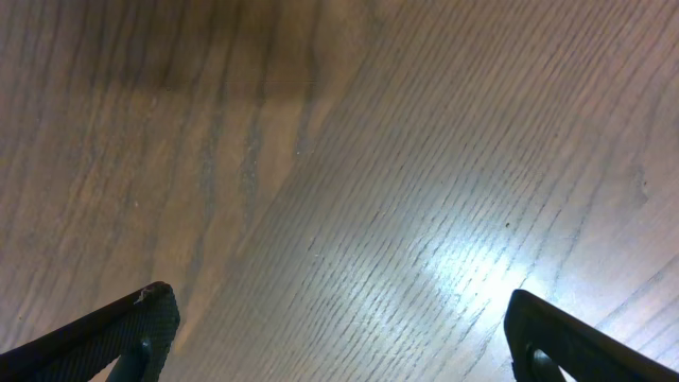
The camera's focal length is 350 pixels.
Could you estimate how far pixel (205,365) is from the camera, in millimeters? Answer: Roughly 211 millimeters.
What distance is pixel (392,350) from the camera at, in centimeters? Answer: 21.3 centimeters, roughly.
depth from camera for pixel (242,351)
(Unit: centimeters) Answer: About 20.9 centimeters.
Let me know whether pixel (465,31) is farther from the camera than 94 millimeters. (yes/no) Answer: Yes
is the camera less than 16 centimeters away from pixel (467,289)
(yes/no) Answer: No
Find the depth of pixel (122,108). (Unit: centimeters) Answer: Depth: 17.0 centimeters.
